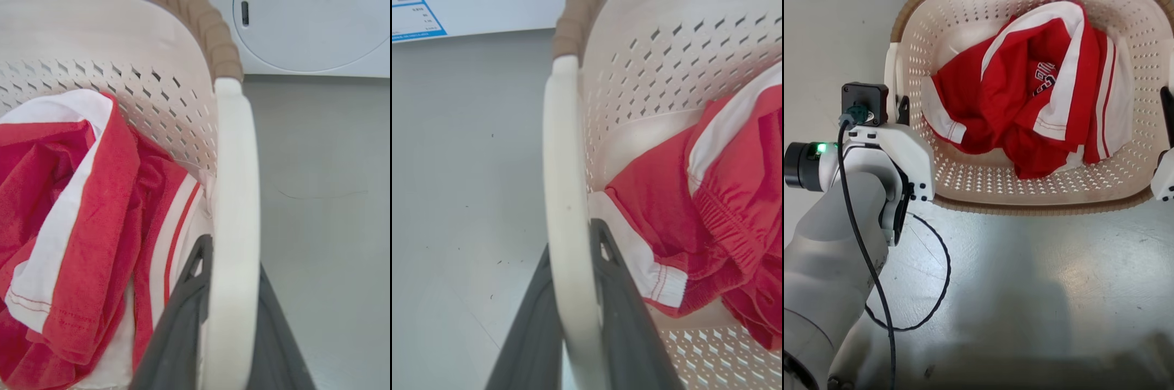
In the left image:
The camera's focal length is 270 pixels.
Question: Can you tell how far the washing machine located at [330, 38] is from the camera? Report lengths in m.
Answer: 0.163 m

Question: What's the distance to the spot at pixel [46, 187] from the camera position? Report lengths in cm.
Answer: 18.5 cm

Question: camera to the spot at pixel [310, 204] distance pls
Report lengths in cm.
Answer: 20.5 cm

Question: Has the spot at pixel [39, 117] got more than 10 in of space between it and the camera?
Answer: no

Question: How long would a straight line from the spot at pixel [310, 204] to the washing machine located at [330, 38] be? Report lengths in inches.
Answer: 4.7 in

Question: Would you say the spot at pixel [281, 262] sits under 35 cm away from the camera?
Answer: yes

